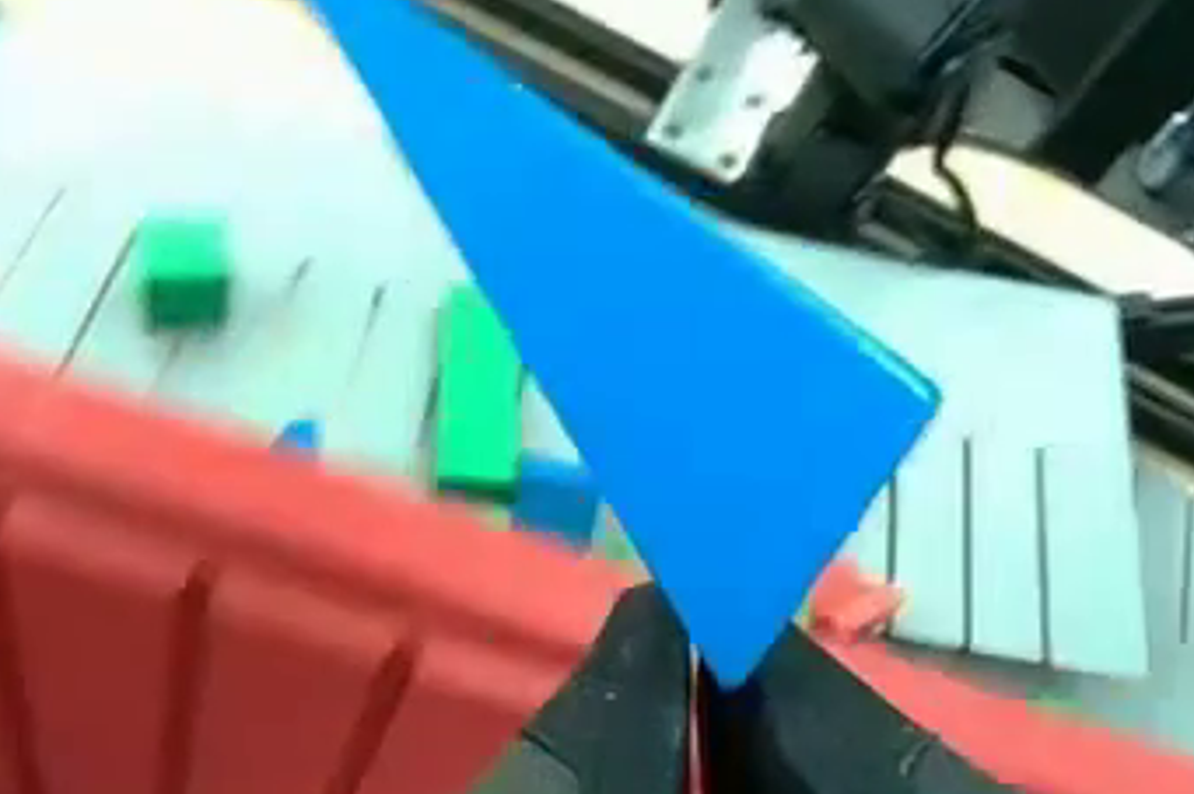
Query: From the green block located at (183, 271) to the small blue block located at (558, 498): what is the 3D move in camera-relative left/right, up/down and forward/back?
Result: right by 13.3 cm, down by 8.1 cm and forward by 1.1 cm
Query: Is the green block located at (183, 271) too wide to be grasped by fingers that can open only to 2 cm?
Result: yes
